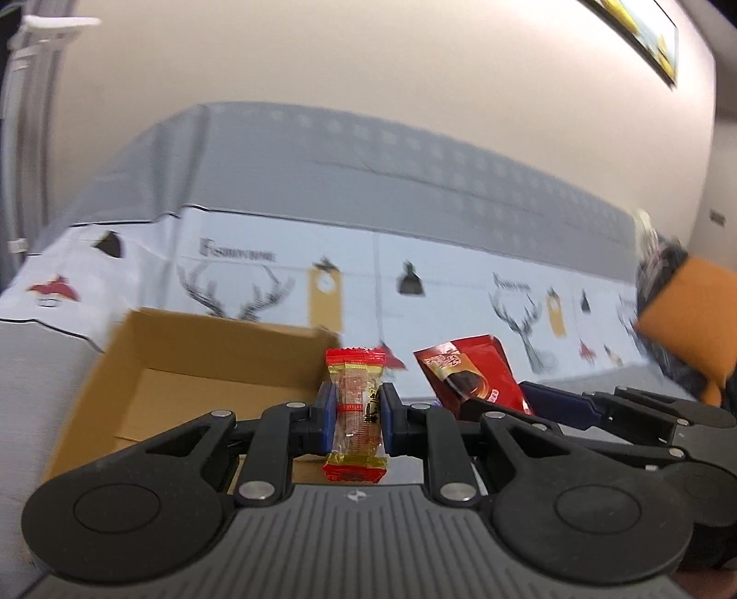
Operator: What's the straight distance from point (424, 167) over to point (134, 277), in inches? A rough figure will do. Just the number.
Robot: 24
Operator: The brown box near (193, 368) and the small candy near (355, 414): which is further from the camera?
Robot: brown box
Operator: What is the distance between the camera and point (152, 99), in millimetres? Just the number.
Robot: 621
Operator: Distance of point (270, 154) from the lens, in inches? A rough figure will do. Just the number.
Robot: 24
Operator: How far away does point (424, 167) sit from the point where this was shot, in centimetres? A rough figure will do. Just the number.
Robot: 71
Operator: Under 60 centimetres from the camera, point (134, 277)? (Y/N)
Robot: Y
